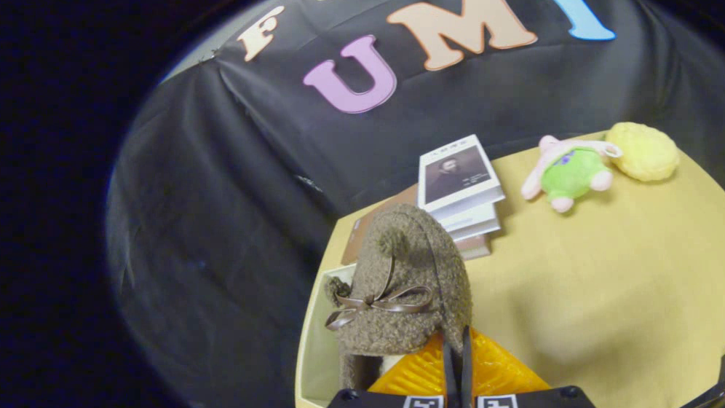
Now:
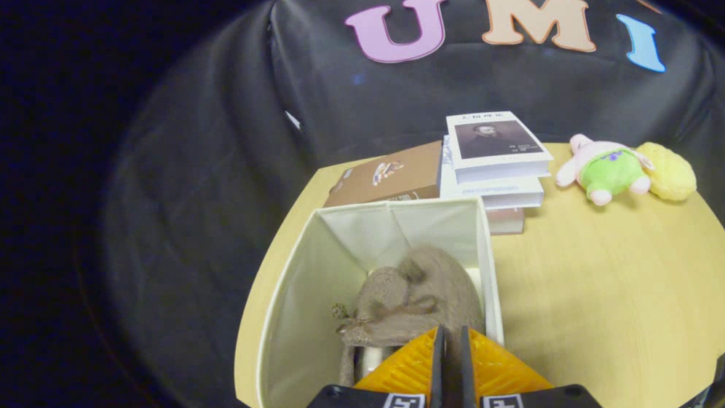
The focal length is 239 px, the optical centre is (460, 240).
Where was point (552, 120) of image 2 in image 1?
[526, 124]
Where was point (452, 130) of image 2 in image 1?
[423, 171]
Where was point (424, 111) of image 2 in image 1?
[412, 148]
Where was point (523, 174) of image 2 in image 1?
[477, 204]
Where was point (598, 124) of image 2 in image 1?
[569, 116]
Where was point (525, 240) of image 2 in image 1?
[494, 261]
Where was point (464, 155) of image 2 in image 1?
[427, 199]
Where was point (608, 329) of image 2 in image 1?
[572, 335]
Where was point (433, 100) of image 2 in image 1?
[414, 135]
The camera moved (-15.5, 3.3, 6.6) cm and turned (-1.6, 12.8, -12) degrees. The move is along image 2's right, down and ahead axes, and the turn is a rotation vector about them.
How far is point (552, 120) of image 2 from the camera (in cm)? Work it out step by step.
Same point in image 1: (526, 124)
Lens distortion: too large to triangulate
Estimated depth ≈ 65.2 cm
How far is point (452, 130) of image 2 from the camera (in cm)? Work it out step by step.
Same point in image 1: (423, 171)
Lens distortion: too large to triangulate
Estimated depth ≈ 46.7 cm
